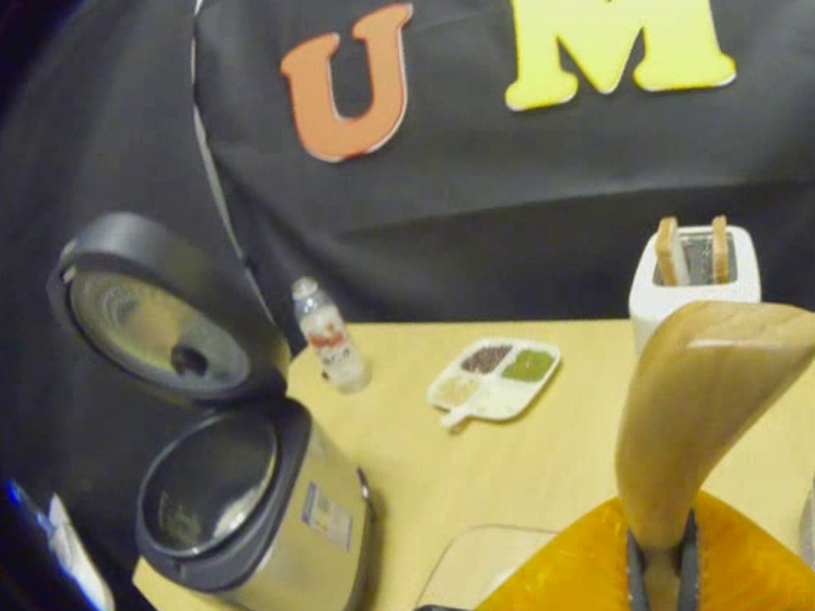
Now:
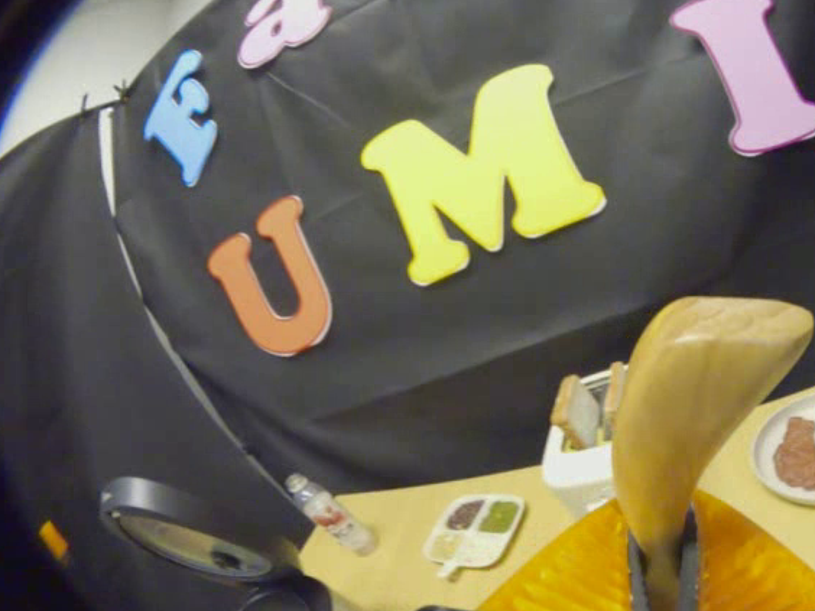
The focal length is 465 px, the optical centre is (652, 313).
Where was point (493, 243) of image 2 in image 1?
[606, 85]
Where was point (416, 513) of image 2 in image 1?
[427, 351]
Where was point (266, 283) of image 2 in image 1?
[340, 84]
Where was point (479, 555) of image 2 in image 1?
[495, 405]
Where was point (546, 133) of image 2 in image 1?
[697, 2]
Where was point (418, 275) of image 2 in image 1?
[514, 98]
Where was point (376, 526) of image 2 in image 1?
[374, 360]
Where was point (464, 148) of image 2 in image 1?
out of view
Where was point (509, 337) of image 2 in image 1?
[589, 185]
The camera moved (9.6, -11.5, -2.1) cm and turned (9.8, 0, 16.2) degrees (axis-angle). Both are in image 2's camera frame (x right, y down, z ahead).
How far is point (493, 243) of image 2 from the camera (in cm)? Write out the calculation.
Same point in image 1: (606, 85)
Lens distortion: too large to triangulate
Depth ≈ 70.2 cm
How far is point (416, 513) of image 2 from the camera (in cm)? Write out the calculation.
Same point in image 1: (427, 351)
Lens distortion: too large to triangulate
Depth ≈ 65.3 cm
